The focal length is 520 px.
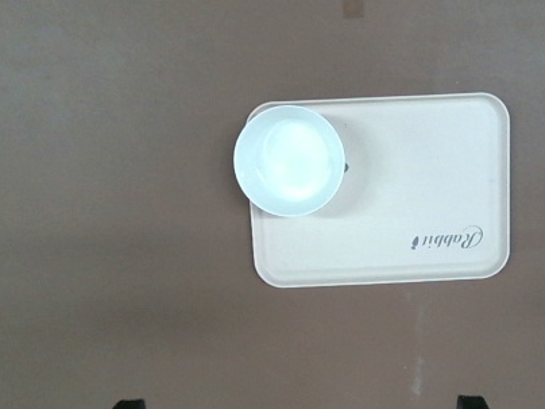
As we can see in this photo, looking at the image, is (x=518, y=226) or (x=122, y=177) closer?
(x=518, y=226)

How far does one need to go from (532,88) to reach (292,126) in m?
0.282

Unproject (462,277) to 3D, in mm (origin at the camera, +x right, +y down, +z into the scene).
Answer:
(230, 89, 611)

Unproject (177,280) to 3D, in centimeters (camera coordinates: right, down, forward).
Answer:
(-11.4, 9.2, 65.2)

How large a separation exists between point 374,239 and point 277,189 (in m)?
0.131

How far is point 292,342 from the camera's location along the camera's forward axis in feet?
2.123

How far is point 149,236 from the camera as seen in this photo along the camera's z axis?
64.9 cm

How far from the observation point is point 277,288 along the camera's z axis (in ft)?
2.098

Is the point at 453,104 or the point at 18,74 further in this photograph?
the point at 18,74

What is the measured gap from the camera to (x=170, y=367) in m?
0.669

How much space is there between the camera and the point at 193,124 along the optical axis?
62.5 centimetres

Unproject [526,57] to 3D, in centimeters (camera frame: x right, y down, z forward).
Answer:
(29.2, -17.0, 57.0)

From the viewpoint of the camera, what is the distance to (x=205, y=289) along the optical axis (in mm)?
650

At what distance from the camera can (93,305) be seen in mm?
669

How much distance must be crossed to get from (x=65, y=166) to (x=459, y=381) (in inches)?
21.48

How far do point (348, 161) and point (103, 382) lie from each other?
0.412m

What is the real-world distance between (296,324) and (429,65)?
1.140ft

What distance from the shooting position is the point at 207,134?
2.050 feet

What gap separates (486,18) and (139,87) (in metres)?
0.405

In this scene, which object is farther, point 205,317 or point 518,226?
point 205,317

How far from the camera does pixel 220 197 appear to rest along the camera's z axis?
63.3 cm
